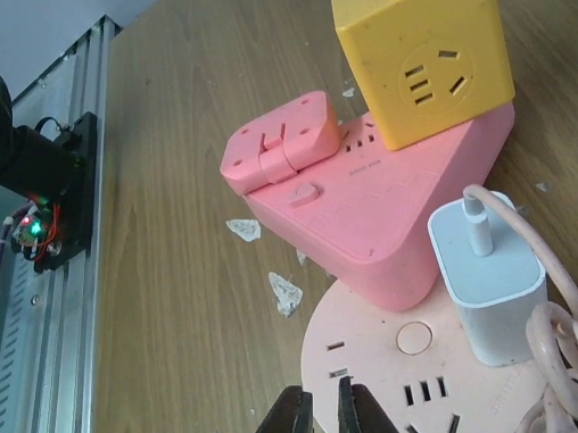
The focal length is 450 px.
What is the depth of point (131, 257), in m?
0.36
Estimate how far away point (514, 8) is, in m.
0.26
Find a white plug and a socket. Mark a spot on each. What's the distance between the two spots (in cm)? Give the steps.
White plug: pixel (495, 275), depth ~ 12.7 cm
Socket: pixel (456, 408), depth ~ 15.2 cm
Gap across the image ~ 4.7 cm
Depth gap = 15.2 - 12.7 = 2.5 cm
Total distance = sqrt(gap across the image**2 + depth gap**2) = sqrt(4.7**2 + 2.5**2) = 5.3 cm
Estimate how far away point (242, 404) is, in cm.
24.9
